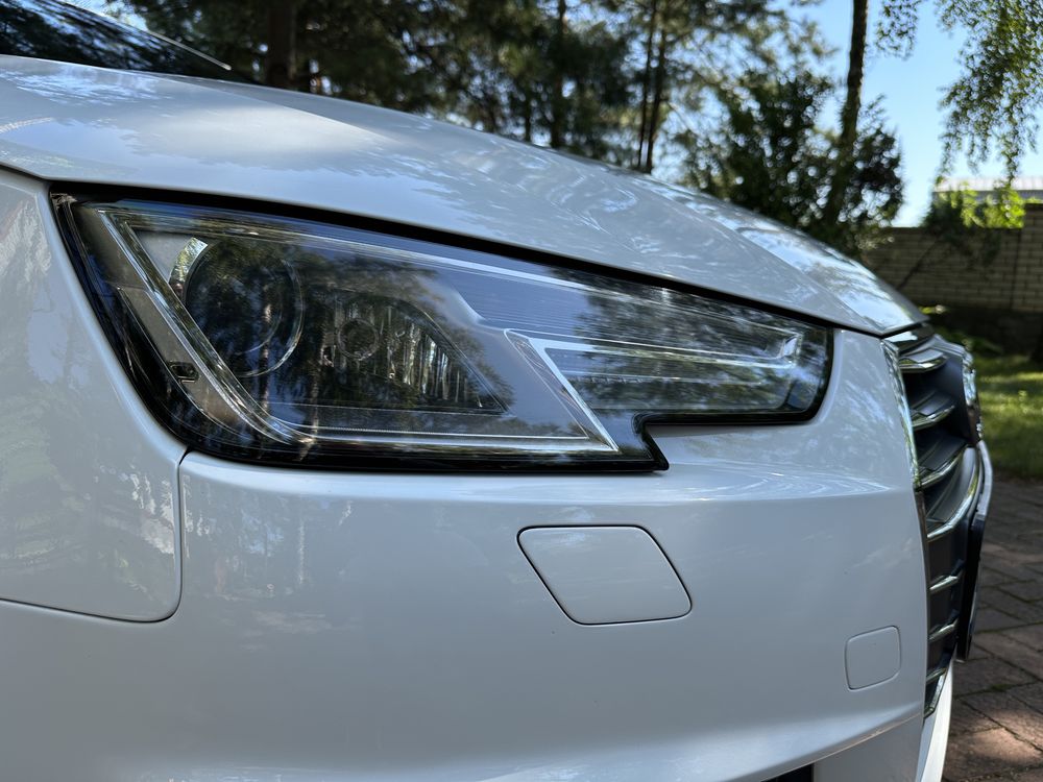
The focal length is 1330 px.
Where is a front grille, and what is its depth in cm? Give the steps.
Pixel: (945, 489)
Endpoints: (936, 336), (936, 705)
Apparent span = 705 - 336 = 369 px
Actual span: about 35.8 cm
Distance from the camera = focal length * actual span / apparent span = 1330 * 35.8 / 369 = 129.0 cm
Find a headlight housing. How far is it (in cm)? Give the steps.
Pixel: (416, 347)
Endpoints: (93, 300), (818, 394)
Apparent span = sqrt((818 - 93)^2 + (394 - 300)^2) = 731 px
Actual span: about 61.0 cm
Distance from the camera = focal length * actual span / apparent span = 1330 * 61.0 / 731 = 111.0 cm
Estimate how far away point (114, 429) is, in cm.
107.0
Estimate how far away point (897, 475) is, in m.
1.170
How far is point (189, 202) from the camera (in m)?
1.100
